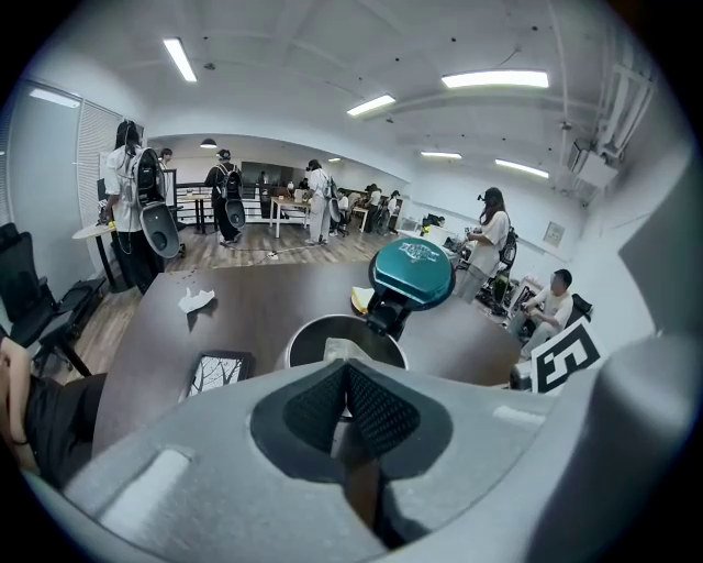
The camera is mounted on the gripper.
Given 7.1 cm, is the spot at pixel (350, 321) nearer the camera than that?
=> No
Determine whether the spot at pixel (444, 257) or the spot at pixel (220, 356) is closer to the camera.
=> The spot at pixel (444, 257)
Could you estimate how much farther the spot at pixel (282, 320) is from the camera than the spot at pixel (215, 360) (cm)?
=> Approximately 14.8 cm
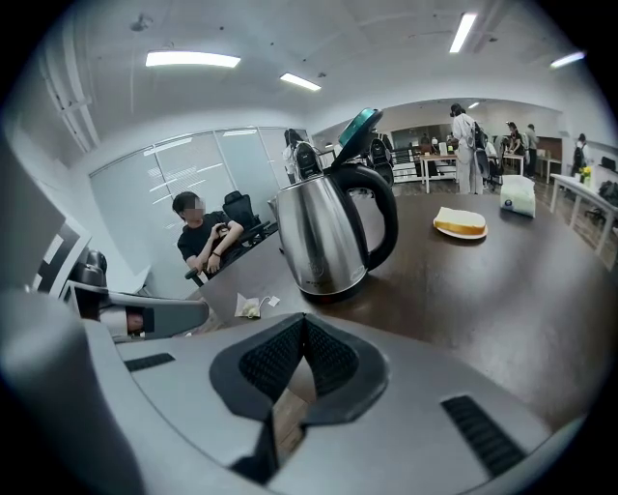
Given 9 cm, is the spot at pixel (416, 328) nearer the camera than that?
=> No
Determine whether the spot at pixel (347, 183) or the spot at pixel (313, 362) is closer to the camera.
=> The spot at pixel (313, 362)
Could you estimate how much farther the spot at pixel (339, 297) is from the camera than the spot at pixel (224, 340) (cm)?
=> Approximately 20.9 cm
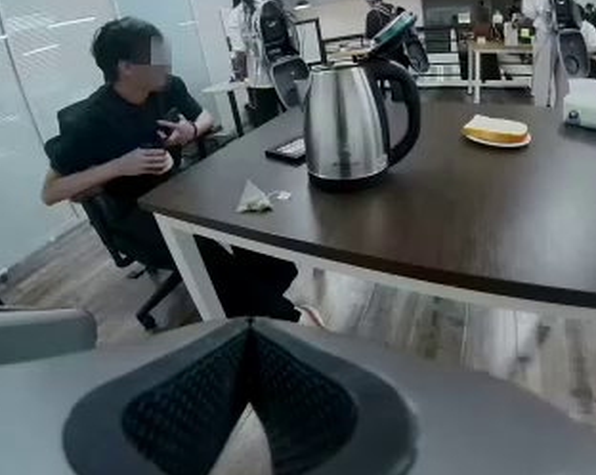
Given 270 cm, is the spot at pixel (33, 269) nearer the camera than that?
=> Yes
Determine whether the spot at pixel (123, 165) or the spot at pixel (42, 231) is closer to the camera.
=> The spot at pixel (123, 165)
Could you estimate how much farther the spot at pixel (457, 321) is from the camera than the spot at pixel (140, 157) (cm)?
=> Approximately 37.8 cm
